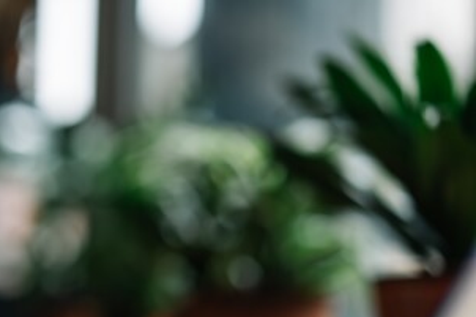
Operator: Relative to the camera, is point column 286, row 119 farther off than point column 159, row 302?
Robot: Yes.
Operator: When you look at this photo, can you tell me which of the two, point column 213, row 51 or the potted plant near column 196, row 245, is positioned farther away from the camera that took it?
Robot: Point column 213, row 51.
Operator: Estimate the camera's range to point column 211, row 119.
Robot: 2.05 m.
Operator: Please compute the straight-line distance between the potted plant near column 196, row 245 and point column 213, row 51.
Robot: 0.66 m.
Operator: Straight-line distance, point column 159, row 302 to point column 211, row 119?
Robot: 0.47 m.
